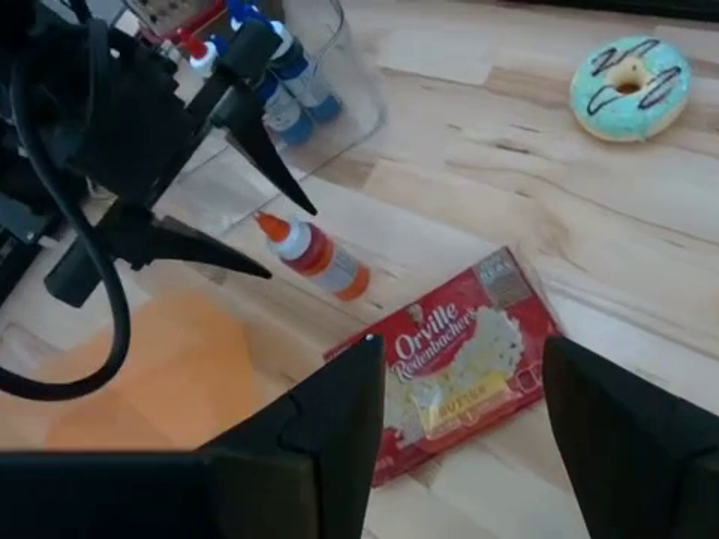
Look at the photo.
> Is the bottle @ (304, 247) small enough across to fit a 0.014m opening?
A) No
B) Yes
A
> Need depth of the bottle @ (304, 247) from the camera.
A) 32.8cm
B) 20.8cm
A
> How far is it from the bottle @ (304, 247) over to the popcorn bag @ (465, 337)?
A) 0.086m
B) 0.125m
B
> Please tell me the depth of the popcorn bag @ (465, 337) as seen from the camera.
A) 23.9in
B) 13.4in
B
